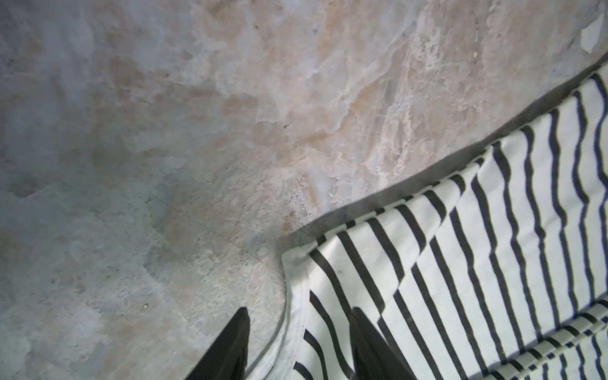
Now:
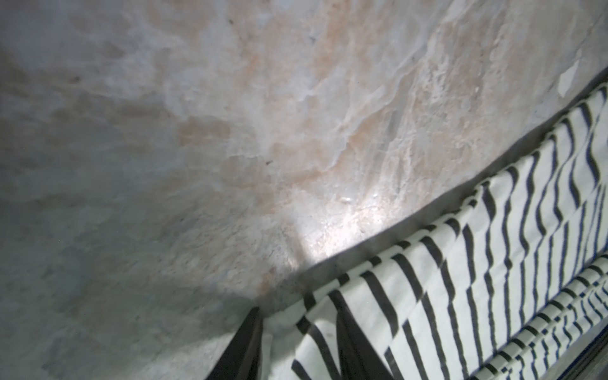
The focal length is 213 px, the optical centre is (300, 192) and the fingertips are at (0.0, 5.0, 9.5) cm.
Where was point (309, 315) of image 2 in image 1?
[321, 248]
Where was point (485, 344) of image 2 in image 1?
[525, 324]
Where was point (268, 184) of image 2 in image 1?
[286, 143]
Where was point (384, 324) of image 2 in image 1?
[386, 261]
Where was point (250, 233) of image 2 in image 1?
[274, 181]
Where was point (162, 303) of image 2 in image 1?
[214, 230]
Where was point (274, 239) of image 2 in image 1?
[292, 187]
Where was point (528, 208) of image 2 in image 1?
[558, 171]
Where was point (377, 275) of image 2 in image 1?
[380, 221]
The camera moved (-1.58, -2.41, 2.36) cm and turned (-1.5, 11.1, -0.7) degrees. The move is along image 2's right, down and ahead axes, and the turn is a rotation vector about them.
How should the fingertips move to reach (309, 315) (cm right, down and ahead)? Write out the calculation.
Match in image 1: (321, 248)
Lens distortion: small
Corrected for the turn = (321, 248) rotated by (1.5, -11.1, 0.7) degrees = (279, 242)
Disparity in y = 242 - 315 = -73 px
Pixels from centre = 242 - 192 = 50 px
Depth = (focal length · move down - pixels from centre · move ahead) / disparity = (213 · (-2.41) - 50 · 2.36) / (-73) = (-513.33 - 118) / (-73) = -631.33 / (-73) = 8.6 cm
Right of the camera ≈ 0.4 cm
Down from the camera ≈ 4.7 cm
Offset = (right, down, depth) - fingertips = (0.4, 4.7, 8.6) - (0.0, 5.0, 9.5) = (0.4, -0.3, -0.9) cm
Between the fingers? yes
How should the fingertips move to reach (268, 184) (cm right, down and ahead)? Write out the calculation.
Match in image 1: (286, 143)
Lens distortion: small
Corrected for the turn = (286, 143) rotated by (1.5, -11.1, 0.7) degrees = (244, 135)
Disparity in y = 135 - 184 = -49 px
Pixels from centre = 135 - 192 = -57 px
Depth = (focal length · move down - pixels from centre · move ahead) / disparity = (213 · (-2.41) - (-57) · 2.36) / (-49) = (-513.33 - (-134.52)) / (-49) = -378.81 / (-49) = 7.7 cm
Right of the camera = (x - centre x) · depth / focal length = (268 - 300) · 7.7 / 213 = -1.2 cm
Down from the camera = (y - centre y) · depth / focal length = (184 - 192) · 7.7 / 213 = -0.3 cm
Offset = (right, down, depth) - fingertips = (-1.2, -0.3, 7.7) - (0.0, 5.0, 9.5) = (-1.2, -5.3, -1.8) cm
Between the fingers? no
